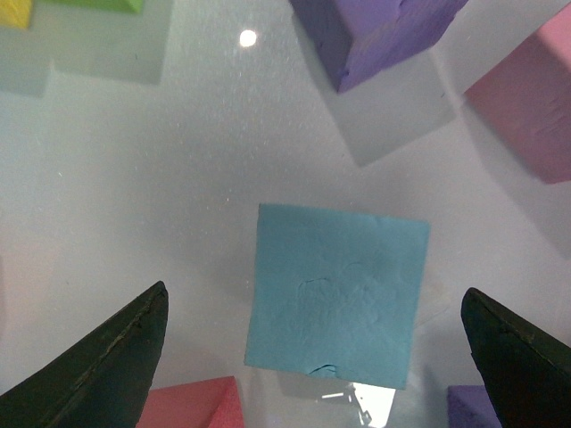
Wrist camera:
Along the viewing direction, how far away is the surface at (285, 22)? [cm]

19.4

Report the depth value at the surface at (303, 353). [cm]

12.4

Distance of the surface at (299, 110) from the lens? [cm]

19.2

Tell me the distance from the viewpoint to the surface at (254, 34). [cm]

19.4

Measure the straight-line distance from the surface at (228, 382) to the surface at (303, 353). [cm]

7.0

